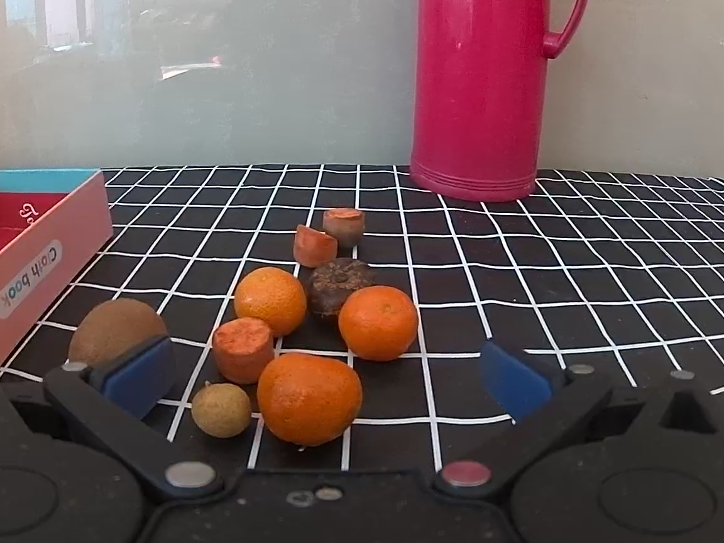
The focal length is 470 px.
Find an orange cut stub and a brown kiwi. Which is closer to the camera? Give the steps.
Orange cut stub: pixel (244, 348), depth ≈ 21.1 cm
Brown kiwi: pixel (115, 329), depth ≈ 19.0 cm
Comparison: 19.0 < 21.1
Closer: brown kiwi
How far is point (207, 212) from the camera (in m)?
0.401
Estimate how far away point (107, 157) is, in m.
0.555
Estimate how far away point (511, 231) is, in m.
0.363
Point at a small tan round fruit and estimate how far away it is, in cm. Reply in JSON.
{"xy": [222, 410], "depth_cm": 17.8}
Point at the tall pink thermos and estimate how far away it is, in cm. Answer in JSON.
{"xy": [482, 10], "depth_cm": 35.7}
